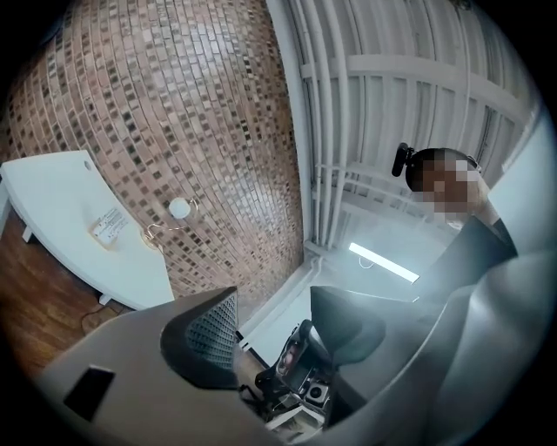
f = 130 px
Point 362,288 lies at roughly 2.03 meters from the camera.
Between point 362,288 and point 266,306, the distance is 1.97 meters.
The distance separating point 208,212 and point 393,225 is roughly 2.15 meters.
From where the picture was taken, point 208,212 is about 0.97 meters away.
Point 266,306 is at a depth of 2.55 meters.
Straight-line distance, point 305,118 to point 264,257: 1.84 meters.
